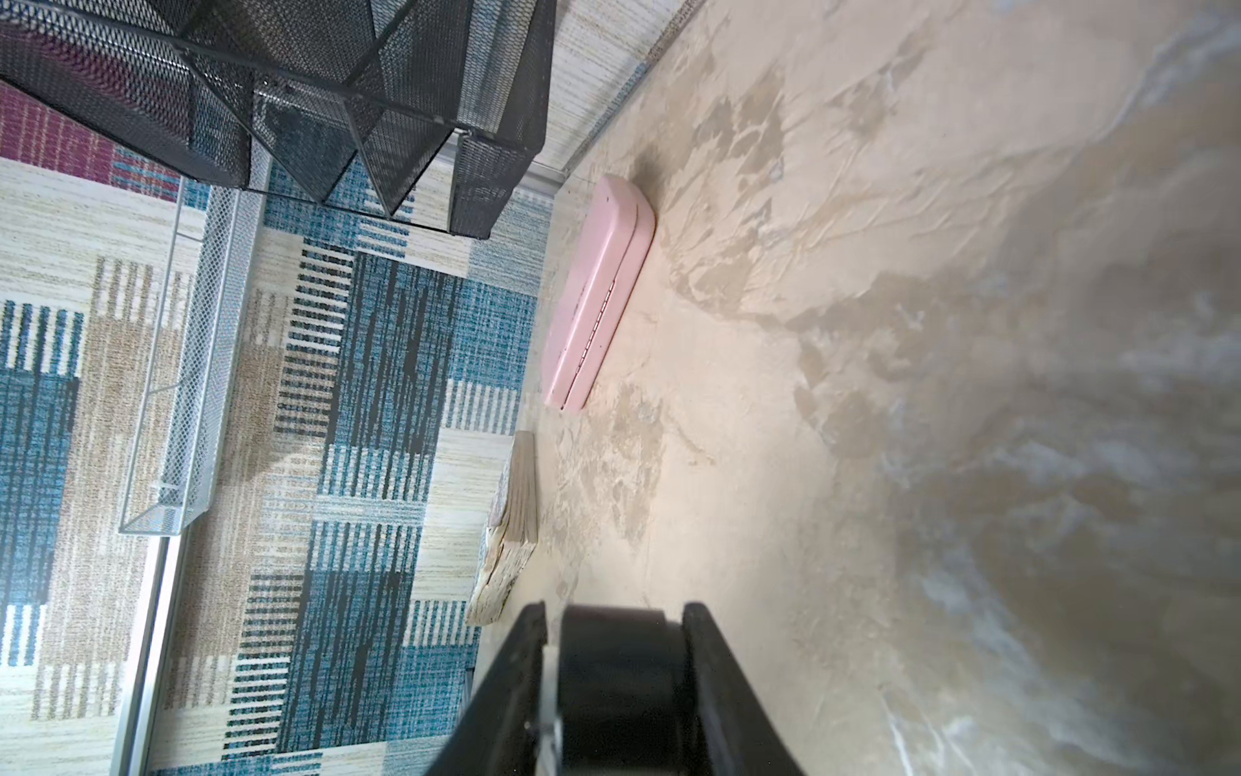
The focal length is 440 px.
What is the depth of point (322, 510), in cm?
61.2
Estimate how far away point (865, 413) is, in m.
0.123
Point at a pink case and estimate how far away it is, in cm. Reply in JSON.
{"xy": [618, 230], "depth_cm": 26.4}
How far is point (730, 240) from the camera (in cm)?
19.7
